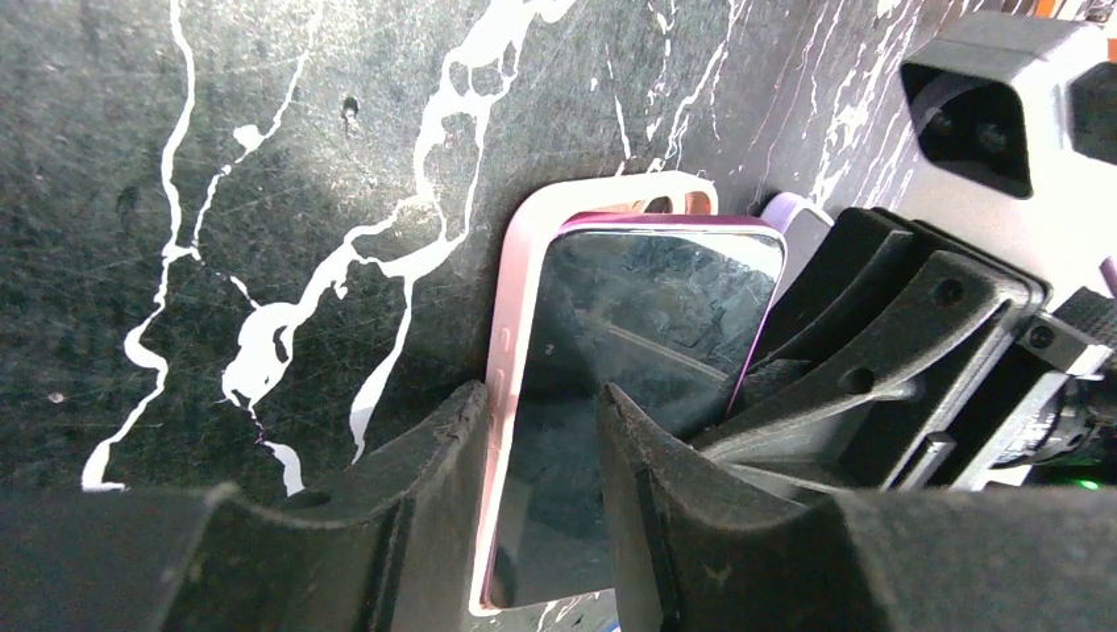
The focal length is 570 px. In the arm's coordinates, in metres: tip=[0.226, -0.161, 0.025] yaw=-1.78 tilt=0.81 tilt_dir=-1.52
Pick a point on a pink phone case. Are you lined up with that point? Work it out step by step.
Pink phone case: at (592, 198)
Going straight down, the gripper lands at: (539, 389)
Offset right in the picture ≈ 0.023 m
Offset up in the picture ≈ 0.045 m
Picture right, in the arm's axes = (cos(yaw), sin(yaw)) = (cos(-1.78), sin(-1.78)) = (-0.208, -0.978)
Picture up, in the arm's axes = (-sin(yaw), cos(yaw)) = (0.978, -0.208)
Move = offset right * picture right + offset up * picture up = 0.023 * (-0.208, -0.978) + 0.045 * (0.978, -0.208) = (0.039, -0.032) m
New position = tip + move = (0.226, -0.161) + (0.039, -0.032) = (0.265, -0.193) m
Length of the move = sqrt(0.039^2 + (-0.032)^2) = 0.050 m
Lined up (within 0.02 m)? 0.050 >= 0.02, so no
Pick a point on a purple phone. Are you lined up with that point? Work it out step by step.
Purple phone: at (657, 282)
Going straight down, the gripper lands at: (539, 389)
Offset right in the picture ≈ 0.032 m
Offset up in the picture ≈ 0.024 m
Picture right, in the arm's axes = (cos(yaw), sin(yaw)) = (cos(-1.78), sin(-1.78)) = (-0.208, -0.978)
Picture up, in the arm's axes = (-sin(yaw), cos(yaw)) = (0.978, -0.208)
Move = offset right * picture right + offset up * picture up = 0.032 * (-0.208, -0.978) + 0.024 * (0.978, -0.208) = (0.017, -0.036) m
New position = tip + move = (0.226, -0.161) + (0.017, -0.036) = (0.243, -0.197) m
Length of the move = sqrt(0.017^2 + (-0.036)^2) = 0.040 m
Lined up (within 0.02 m)? 0.040 >= 0.02, so no
